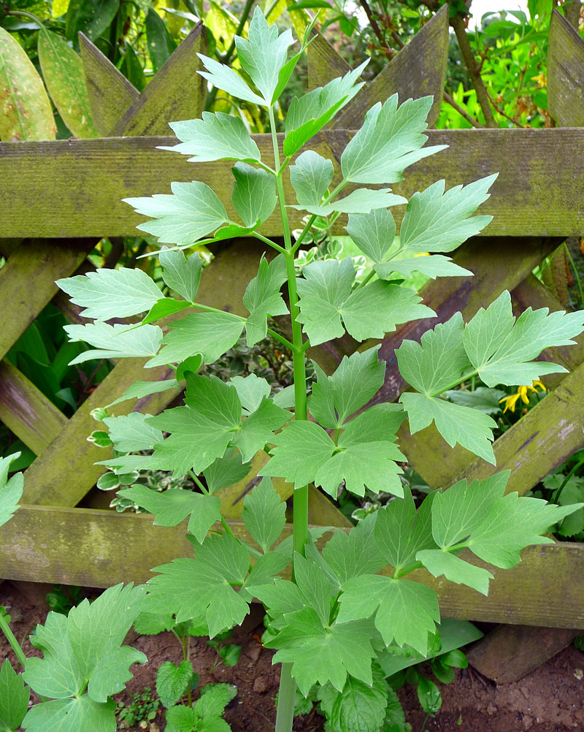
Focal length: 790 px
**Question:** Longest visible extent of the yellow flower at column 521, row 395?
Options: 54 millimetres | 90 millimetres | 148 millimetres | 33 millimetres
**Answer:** 54 millimetres

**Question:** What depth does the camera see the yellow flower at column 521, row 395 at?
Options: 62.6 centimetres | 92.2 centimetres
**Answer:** 92.2 centimetres

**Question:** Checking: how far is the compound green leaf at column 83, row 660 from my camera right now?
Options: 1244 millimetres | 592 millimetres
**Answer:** 592 millimetres

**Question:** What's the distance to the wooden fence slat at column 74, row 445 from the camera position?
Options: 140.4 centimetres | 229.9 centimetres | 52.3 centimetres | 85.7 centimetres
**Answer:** 85.7 centimetres

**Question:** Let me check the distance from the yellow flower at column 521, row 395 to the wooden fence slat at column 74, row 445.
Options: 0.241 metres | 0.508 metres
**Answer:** 0.508 metres

